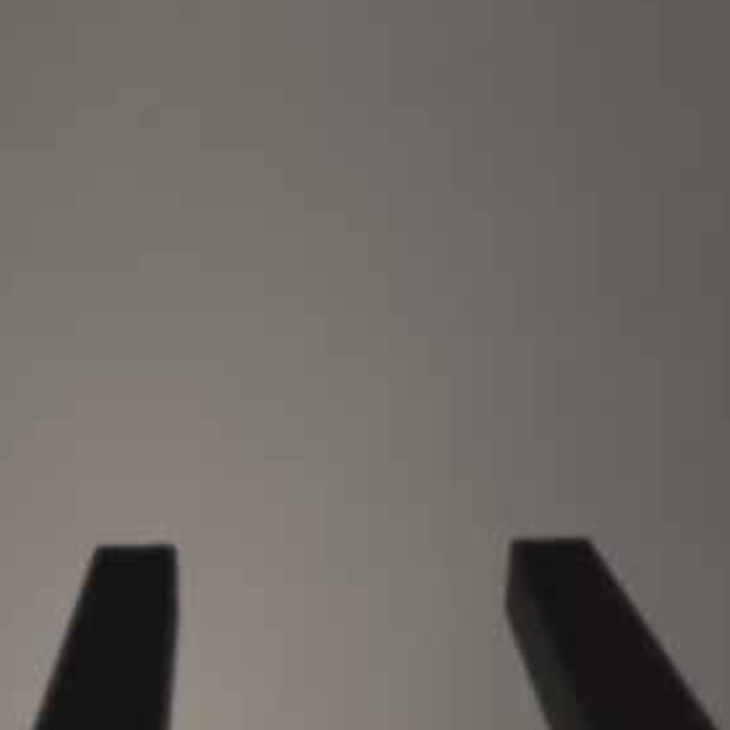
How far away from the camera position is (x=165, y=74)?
6.12 inches

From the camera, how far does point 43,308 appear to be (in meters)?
0.17

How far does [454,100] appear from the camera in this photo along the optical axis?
161mm

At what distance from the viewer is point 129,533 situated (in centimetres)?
19.3

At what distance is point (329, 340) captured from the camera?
0.18m

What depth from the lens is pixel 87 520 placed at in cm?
19.1
